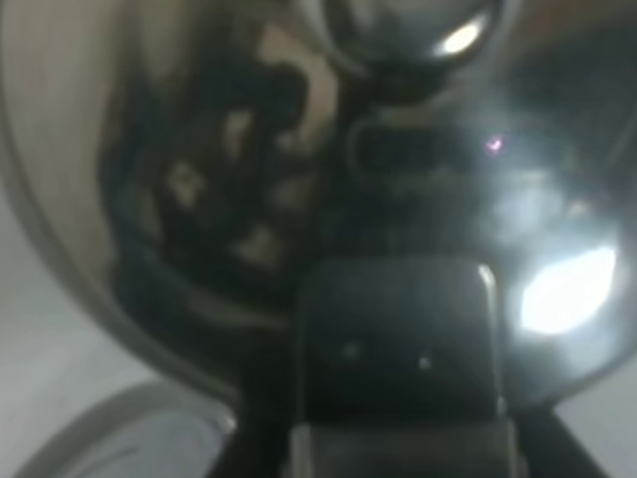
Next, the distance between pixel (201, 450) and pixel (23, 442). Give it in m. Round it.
0.06 meters
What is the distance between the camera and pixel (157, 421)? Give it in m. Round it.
0.27 meters
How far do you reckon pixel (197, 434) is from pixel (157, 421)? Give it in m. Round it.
0.02 meters
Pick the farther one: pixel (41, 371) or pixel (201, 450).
pixel (201, 450)
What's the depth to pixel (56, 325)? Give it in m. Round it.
0.23 meters
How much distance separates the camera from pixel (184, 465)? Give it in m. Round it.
0.28 meters
